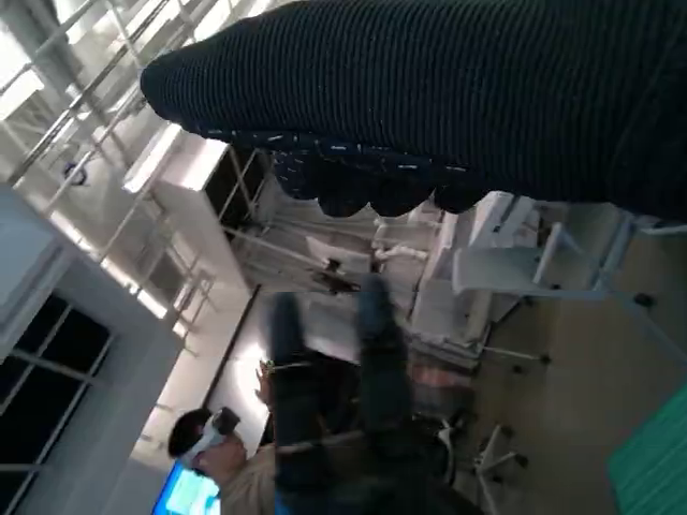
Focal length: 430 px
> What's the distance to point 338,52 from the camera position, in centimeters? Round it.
7
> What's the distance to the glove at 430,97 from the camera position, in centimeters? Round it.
7
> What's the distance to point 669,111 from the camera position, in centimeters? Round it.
6
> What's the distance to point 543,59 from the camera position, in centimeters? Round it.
6
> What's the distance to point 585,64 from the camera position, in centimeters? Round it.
6
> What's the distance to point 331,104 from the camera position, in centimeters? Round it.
8
